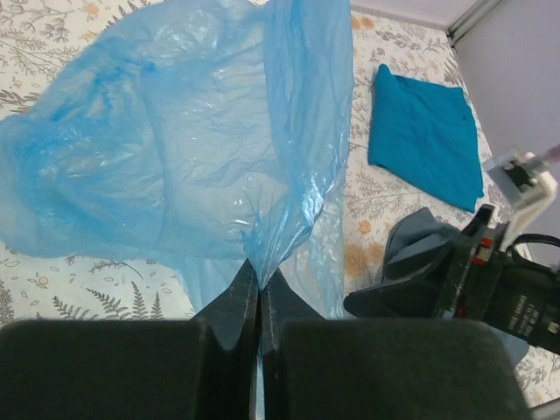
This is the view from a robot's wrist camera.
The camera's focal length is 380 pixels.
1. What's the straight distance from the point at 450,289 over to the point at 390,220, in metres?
0.306m
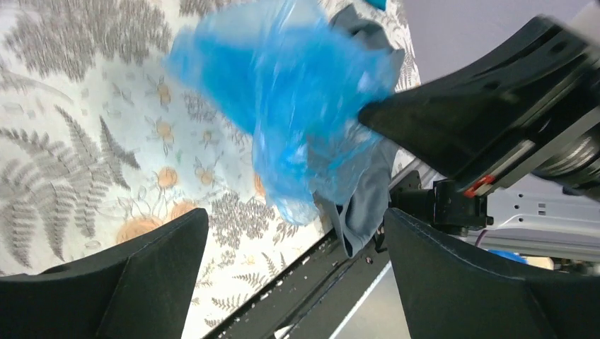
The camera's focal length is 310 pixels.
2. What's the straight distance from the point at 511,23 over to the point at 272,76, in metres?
0.649m
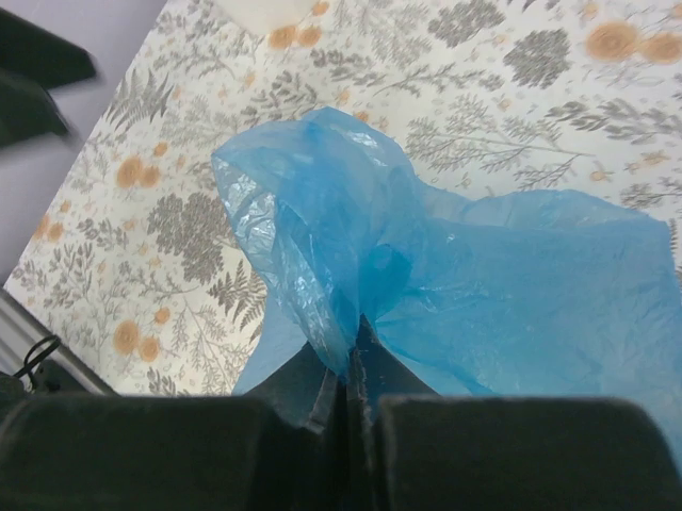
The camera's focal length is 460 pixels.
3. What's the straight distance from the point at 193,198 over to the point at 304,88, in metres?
0.181m
